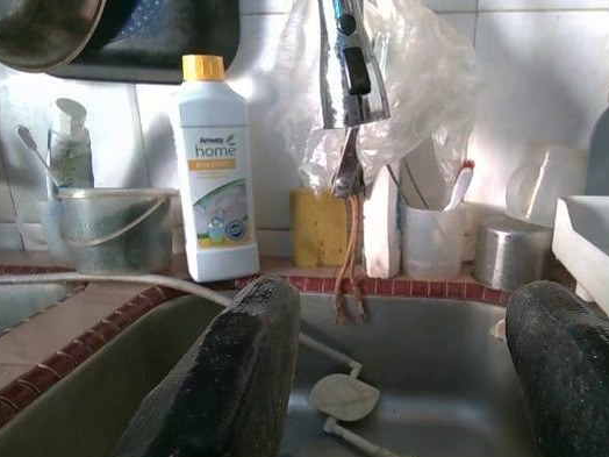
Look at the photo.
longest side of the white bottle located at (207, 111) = 228mm
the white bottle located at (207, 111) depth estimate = 461mm
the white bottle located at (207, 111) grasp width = 71mm
